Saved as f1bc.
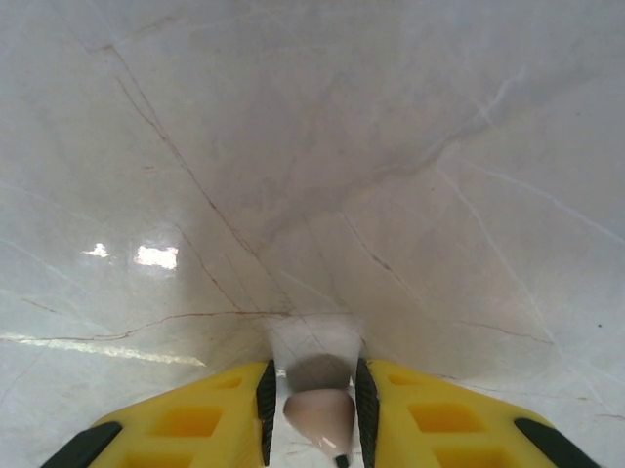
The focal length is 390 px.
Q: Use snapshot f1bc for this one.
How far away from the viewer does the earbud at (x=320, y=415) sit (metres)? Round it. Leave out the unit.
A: 0.09
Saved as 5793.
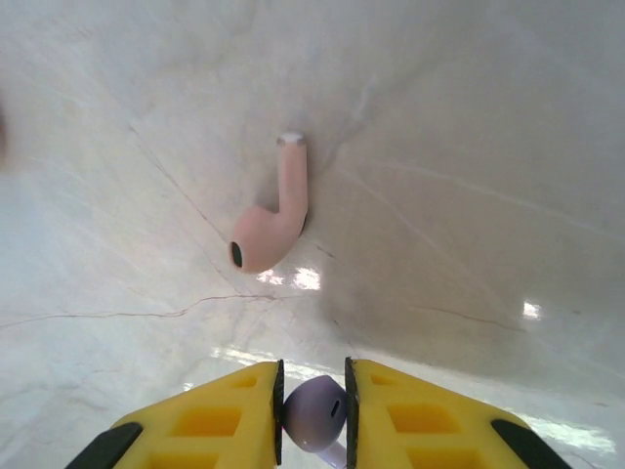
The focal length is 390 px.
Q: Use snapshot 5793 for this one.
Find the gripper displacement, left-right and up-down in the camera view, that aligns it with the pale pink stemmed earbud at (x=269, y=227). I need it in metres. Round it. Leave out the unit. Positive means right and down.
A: -0.01, -0.04
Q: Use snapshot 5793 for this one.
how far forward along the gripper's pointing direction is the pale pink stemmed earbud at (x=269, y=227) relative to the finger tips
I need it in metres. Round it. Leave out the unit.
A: 0.01
